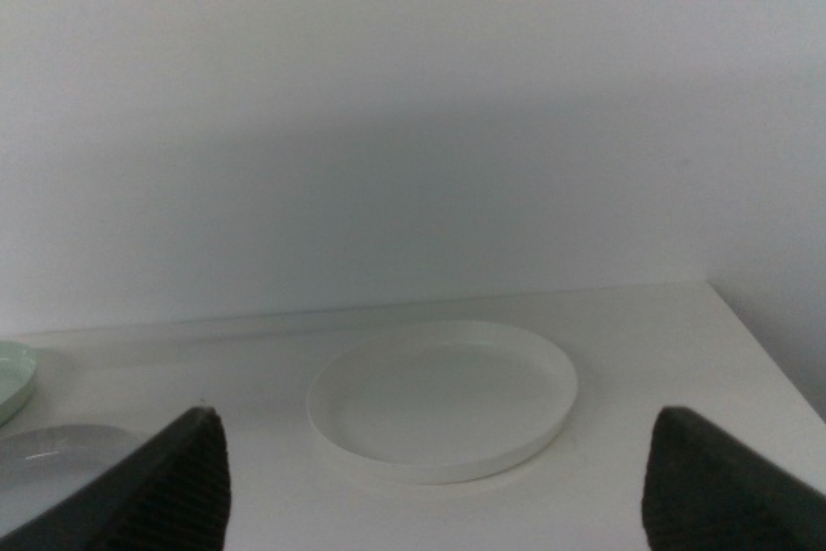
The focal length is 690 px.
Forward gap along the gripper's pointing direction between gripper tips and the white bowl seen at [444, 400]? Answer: 32.5 cm
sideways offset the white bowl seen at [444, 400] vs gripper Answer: 2.5 cm right
